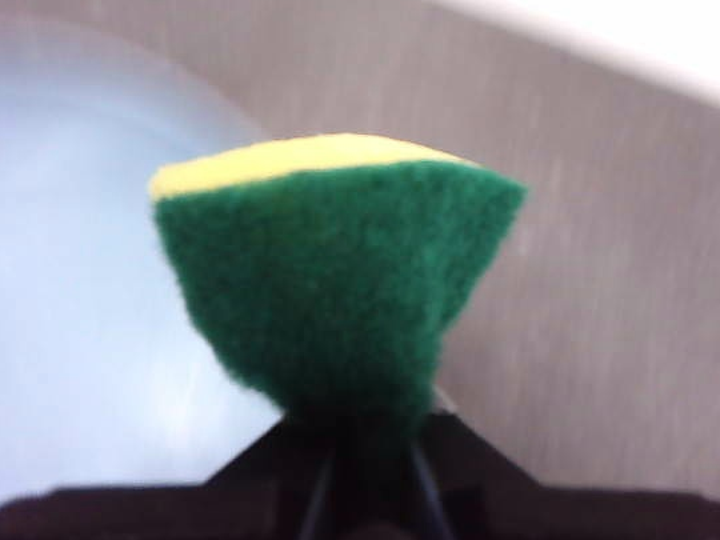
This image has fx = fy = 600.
<question>Does pixel <175, 472> or pixel <360, 122> sit farther from the camera?
[A] pixel <175, 472>
[B] pixel <360, 122></question>
<answer>B</answer>
<question>Does pixel <263, 11> or pixel <404, 510> sit farther from the camera?
[A] pixel <404, 510>
[B] pixel <263, 11></question>
<answer>B</answer>
<question>Does pixel <279, 290> or pixel <648, 512> sit farther from the camera?
[A] pixel <279, 290>
[B] pixel <648, 512></question>
<answer>A</answer>
<question>does the camera sit more than 20 cm from pixel <567, 335>
[A] Yes
[B] No</question>
<answer>A</answer>
<question>how far is it pixel <279, 290> to pixel <360, 122>
[A] 4.5 cm
[B] 9.8 cm
[C] 46.0 cm
[D] 21.2 cm</question>
<answer>C</answer>
